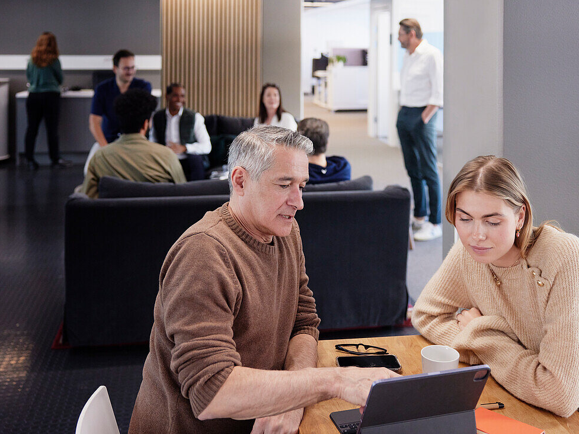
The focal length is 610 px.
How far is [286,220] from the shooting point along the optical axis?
62.5 inches

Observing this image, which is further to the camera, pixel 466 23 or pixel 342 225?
pixel 342 225

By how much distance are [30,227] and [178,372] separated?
500cm

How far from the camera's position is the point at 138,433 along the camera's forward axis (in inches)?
64.6

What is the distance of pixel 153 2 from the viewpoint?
9.75 m

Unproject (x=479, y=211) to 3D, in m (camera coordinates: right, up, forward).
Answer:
(0.51, 0.01, 1.66)

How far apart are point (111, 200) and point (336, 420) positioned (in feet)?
7.03

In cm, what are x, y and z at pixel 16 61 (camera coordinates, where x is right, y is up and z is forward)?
(-422, 241, 950)

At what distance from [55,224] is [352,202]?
12.1 ft

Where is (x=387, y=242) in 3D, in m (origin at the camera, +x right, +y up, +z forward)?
(0.56, -0.15, 3.50)

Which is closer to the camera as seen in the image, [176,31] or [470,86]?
[470,86]

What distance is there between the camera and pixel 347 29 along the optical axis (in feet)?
79.6

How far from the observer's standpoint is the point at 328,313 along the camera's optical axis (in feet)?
11.5

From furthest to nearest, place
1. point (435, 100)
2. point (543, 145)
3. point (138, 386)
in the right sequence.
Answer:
point (435, 100) > point (138, 386) > point (543, 145)

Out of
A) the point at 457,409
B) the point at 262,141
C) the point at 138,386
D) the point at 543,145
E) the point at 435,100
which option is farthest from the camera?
the point at 435,100

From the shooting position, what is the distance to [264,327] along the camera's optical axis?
5.16 feet

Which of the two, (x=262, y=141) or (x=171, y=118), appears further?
(x=171, y=118)

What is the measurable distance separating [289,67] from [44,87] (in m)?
3.46

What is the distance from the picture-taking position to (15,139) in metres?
9.57

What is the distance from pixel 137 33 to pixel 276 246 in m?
8.99

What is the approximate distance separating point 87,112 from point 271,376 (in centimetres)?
885

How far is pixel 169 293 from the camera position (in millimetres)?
1397

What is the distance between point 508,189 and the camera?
5.43 ft
